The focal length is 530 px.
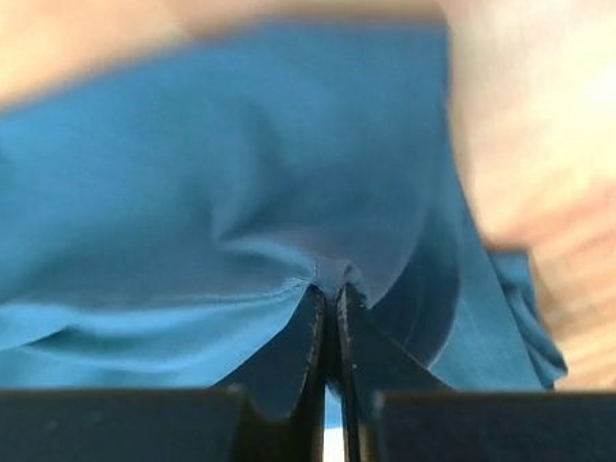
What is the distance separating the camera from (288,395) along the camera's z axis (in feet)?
0.251

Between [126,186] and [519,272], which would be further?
[126,186]

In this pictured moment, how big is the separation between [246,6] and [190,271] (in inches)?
4.37

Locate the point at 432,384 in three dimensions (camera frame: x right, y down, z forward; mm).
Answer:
(19, 24, 82)

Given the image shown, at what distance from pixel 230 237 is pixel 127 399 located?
0.623 feet

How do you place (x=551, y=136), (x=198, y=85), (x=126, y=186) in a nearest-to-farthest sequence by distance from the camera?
(x=551, y=136), (x=198, y=85), (x=126, y=186)

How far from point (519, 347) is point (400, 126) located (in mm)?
100

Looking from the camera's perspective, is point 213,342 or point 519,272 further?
point 213,342

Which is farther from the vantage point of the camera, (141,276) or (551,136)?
(141,276)

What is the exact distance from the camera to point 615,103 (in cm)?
17.0

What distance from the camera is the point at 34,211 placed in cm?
24.9

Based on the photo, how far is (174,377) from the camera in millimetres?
258

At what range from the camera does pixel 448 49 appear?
0.174 metres

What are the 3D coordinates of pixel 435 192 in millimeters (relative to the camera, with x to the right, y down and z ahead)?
(47, -14, 194)

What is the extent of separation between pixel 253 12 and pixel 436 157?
0.082 metres

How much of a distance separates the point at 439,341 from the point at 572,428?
179 mm

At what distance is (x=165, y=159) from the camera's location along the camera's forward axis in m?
0.221

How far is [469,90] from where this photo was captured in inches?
7.09

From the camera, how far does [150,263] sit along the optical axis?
240 millimetres

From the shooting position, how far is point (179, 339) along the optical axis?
0.786 ft

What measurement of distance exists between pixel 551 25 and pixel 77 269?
22.2cm

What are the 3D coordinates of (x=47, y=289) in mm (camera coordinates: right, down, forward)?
(-124, 28, 258)

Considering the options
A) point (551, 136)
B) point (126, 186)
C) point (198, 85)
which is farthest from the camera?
point (126, 186)
